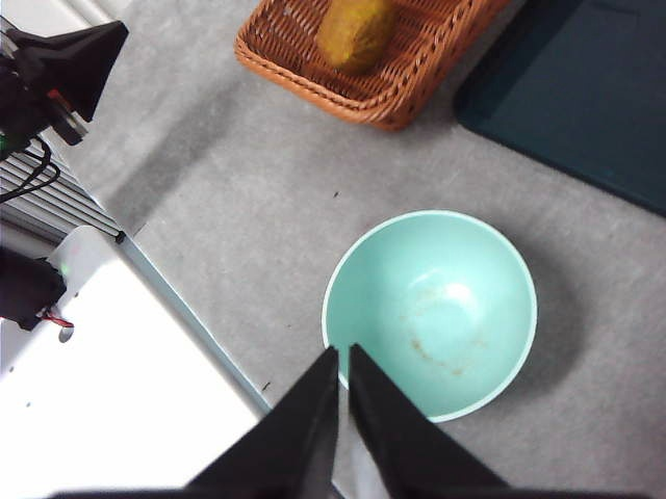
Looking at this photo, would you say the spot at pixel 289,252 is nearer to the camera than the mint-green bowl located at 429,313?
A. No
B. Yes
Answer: A
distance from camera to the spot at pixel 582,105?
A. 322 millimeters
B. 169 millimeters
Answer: A
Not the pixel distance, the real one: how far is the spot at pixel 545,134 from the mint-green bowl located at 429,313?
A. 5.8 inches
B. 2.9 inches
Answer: A
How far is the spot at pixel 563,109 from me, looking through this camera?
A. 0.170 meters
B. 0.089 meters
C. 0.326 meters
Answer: C
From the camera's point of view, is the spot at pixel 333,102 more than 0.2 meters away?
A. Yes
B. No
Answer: A
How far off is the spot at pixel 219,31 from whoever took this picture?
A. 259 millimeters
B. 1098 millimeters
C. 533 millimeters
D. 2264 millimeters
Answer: C
